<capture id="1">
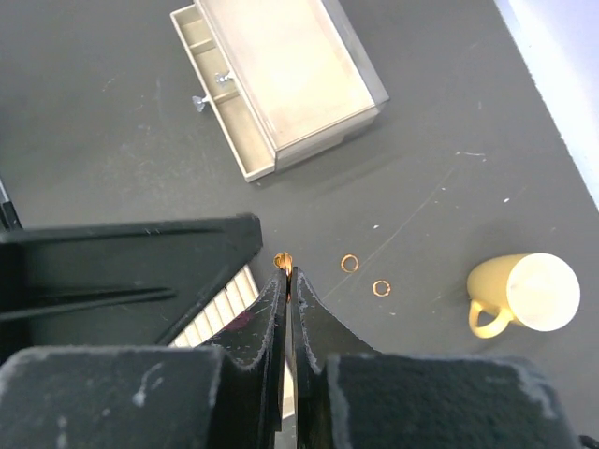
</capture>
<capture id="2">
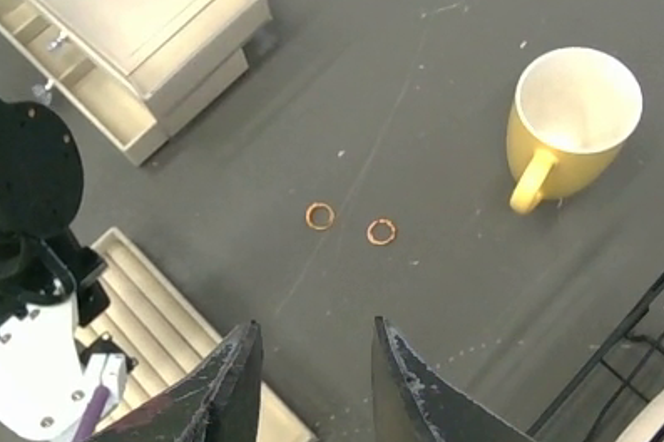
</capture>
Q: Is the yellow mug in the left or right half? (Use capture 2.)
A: right
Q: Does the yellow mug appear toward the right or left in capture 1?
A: right
